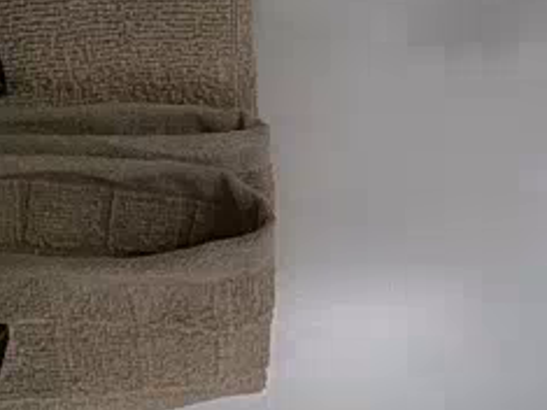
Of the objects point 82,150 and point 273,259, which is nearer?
point 82,150

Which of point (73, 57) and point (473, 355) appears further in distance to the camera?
point (473, 355)

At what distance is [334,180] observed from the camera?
24.0cm

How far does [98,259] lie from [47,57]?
8.1cm

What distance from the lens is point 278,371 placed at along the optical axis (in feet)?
0.89

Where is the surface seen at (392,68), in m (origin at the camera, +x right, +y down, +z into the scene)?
(0.051, -0.060, 0.231)

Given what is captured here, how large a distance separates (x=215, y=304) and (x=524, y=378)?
0.23 metres

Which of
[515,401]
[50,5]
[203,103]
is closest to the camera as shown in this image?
[50,5]

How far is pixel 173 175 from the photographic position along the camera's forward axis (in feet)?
0.66

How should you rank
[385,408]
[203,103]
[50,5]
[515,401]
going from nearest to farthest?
[50,5] → [203,103] → [385,408] → [515,401]

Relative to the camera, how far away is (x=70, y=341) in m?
0.20

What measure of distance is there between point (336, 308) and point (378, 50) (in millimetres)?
128

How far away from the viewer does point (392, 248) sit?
267 millimetres

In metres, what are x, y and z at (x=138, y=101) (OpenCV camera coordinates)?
(-0.055, -0.042, 0.200)

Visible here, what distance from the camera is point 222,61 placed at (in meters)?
0.21

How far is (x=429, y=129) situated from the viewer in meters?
0.25

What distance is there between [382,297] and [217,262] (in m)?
0.11

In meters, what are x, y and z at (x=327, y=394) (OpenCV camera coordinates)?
(0.029, 0.106, 0.288)

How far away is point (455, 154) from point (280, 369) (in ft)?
0.46

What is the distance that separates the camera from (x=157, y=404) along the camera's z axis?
0.738 feet

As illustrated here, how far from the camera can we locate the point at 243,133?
8.20 inches

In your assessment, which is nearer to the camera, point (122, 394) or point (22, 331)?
point (22, 331)

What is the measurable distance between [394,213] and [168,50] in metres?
0.14
